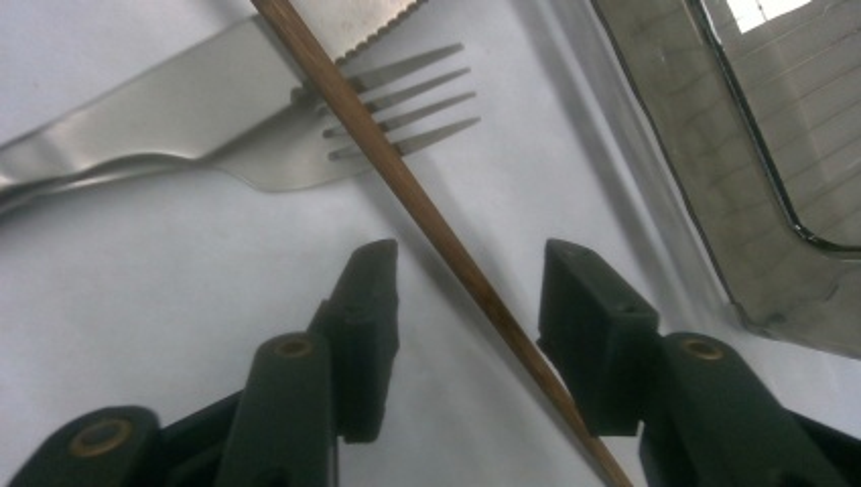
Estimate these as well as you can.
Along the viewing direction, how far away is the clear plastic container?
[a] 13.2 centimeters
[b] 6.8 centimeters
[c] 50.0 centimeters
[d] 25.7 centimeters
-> a
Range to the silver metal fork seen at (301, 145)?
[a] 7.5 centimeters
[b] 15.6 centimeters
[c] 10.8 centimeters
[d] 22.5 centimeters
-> c
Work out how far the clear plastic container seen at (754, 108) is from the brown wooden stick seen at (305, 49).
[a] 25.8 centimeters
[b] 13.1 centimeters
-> b
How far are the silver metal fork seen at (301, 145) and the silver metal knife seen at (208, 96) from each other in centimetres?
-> 2.2 centimeters.
